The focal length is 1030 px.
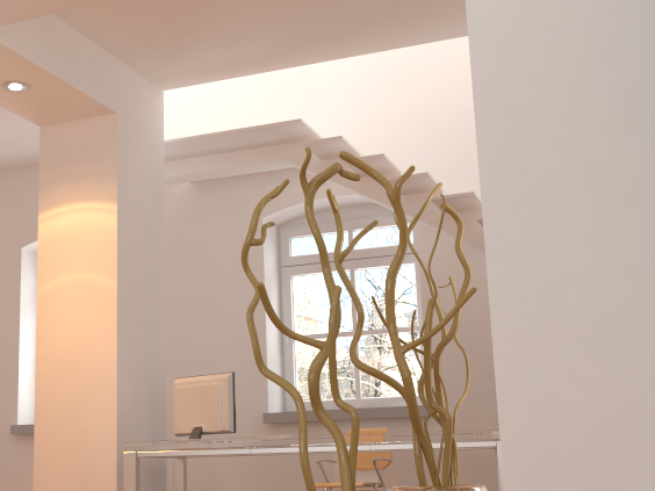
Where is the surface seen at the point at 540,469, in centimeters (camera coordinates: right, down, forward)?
(28, 29, 137)

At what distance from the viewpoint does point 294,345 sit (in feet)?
28.5

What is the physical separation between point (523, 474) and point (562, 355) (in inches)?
6.4

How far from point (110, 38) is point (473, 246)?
295cm

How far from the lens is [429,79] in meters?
8.39

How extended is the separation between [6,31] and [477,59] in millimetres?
4896

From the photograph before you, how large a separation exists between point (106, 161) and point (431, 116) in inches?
108

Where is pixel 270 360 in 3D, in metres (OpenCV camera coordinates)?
(-0.47, 0.94, 8.44)

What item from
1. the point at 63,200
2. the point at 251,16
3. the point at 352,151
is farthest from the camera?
the point at 352,151

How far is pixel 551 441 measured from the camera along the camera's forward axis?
1.37 metres

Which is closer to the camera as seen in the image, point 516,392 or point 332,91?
point 516,392

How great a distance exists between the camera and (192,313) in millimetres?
8671

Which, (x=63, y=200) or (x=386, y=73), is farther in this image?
(x=386, y=73)

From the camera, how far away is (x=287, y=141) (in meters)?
7.88

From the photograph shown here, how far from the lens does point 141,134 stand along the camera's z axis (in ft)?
24.0

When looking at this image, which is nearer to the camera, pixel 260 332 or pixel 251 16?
pixel 251 16

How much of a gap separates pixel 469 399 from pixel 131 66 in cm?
349

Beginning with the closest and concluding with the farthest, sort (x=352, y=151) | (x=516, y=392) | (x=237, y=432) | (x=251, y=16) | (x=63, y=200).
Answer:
(x=516, y=392) < (x=251, y=16) < (x=63, y=200) < (x=352, y=151) < (x=237, y=432)

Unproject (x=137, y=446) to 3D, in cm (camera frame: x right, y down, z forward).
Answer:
(-113, 119, 605)

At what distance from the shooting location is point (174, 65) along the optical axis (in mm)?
7265

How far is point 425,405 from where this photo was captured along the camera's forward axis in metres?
1.76

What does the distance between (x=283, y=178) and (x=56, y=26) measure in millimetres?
2759

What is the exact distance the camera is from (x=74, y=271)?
6.88m
